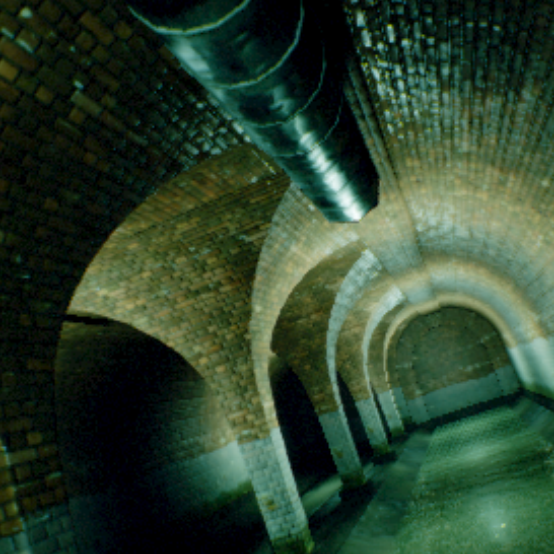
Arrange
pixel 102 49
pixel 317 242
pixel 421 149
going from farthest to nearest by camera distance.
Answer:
pixel 317 242, pixel 421 149, pixel 102 49

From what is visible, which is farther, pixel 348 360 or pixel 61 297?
pixel 348 360

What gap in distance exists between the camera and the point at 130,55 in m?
4.03

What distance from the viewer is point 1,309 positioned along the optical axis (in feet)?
12.8

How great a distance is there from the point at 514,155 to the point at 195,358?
462cm

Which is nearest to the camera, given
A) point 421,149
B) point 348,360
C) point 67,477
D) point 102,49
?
point 102,49

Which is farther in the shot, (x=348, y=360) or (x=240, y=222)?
(x=348, y=360)

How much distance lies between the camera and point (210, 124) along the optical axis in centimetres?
517

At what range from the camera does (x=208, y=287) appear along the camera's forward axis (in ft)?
26.7

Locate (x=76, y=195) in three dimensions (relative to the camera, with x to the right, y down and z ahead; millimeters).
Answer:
(-1309, -513, 4368)

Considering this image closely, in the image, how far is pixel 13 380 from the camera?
13.0 ft

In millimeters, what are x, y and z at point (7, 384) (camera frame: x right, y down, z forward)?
(-1599, 656, 3893)

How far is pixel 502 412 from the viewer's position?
2381 cm

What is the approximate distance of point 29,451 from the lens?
3922 mm

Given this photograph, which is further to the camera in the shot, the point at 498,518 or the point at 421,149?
the point at 498,518

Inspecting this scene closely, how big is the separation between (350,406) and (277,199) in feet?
72.5

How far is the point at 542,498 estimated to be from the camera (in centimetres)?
976

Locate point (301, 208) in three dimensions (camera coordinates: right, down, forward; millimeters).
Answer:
(311, -801, 7915)

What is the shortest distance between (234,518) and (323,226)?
37.9ft

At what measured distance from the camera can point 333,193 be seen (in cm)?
492

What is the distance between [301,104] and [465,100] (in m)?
2.96

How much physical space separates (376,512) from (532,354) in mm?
8427

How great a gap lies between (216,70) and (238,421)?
6.33m
